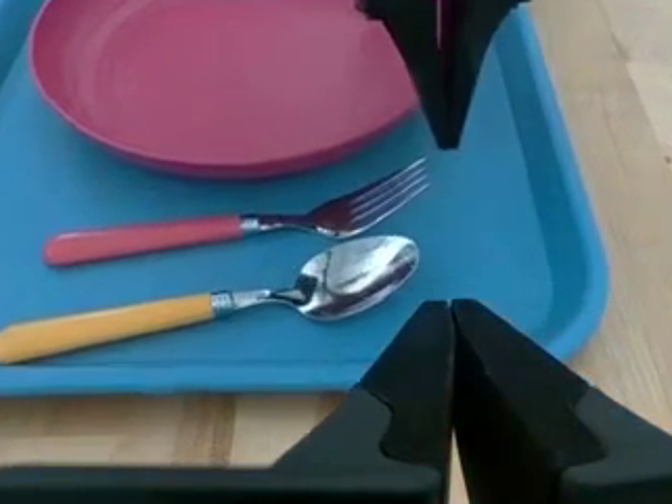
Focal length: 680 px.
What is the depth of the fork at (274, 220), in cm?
33.7
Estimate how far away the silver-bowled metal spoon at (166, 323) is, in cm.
29.5
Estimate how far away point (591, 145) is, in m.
0.395
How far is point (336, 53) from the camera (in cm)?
43.0
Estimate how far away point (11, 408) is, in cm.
27.8
